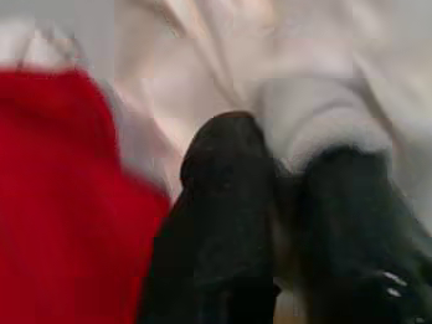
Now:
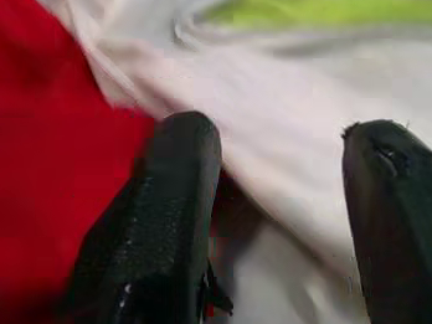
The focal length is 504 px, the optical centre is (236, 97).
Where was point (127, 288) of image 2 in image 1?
on the gripper
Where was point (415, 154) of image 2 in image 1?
on the gripper
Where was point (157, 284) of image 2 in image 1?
on the gripper
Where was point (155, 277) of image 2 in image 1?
on the gripper
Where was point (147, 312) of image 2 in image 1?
on the gripper
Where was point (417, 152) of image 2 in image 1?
on the gripper
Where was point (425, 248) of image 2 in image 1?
on the gripper
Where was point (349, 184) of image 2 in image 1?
on the gripper
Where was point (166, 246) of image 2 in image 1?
on the gripper
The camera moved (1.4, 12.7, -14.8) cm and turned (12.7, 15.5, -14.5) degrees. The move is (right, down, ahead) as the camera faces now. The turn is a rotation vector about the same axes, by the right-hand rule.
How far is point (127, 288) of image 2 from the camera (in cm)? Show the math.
Match in image 1: it moves with the camera, so can't triangulate
Depth by eye ≈ 5.8 cm
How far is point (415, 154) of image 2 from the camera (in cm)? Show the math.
Match in image 1: it moves with the camera, so can't triangulate
Depth by eye ≈ 7.8 cm
